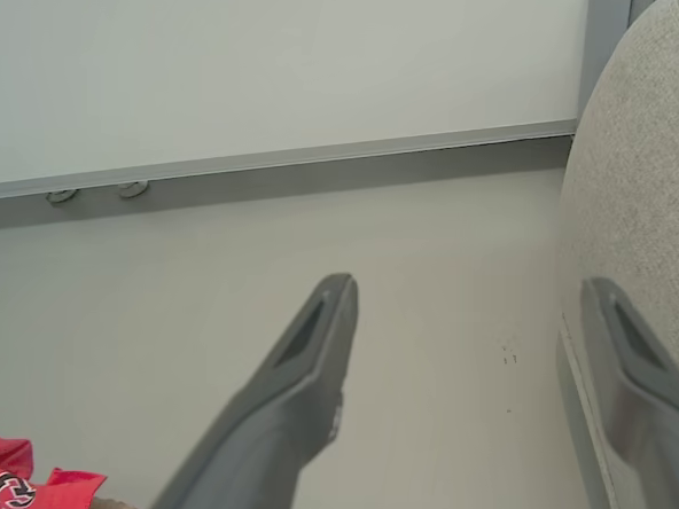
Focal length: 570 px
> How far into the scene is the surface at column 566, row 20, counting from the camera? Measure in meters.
~0.522 m
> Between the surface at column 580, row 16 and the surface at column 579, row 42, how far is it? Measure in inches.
~1.1 in
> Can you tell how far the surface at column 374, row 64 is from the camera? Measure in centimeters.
~57.3 cm
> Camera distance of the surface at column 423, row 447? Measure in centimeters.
~45.7 cm
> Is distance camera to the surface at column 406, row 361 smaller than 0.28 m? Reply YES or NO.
NO
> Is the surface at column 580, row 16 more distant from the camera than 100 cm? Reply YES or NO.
NO
